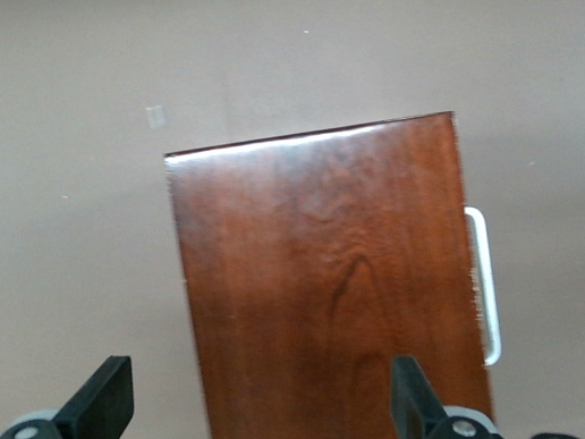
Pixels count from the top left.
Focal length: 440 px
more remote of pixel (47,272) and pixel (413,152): pixel (47,272)
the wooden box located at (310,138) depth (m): 0.384
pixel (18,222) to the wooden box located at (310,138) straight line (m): 0.447
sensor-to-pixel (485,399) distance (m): 0.397
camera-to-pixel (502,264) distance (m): 0.600
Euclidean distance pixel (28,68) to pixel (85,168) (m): 0.153
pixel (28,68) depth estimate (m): 0.578
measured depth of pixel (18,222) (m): 0.592
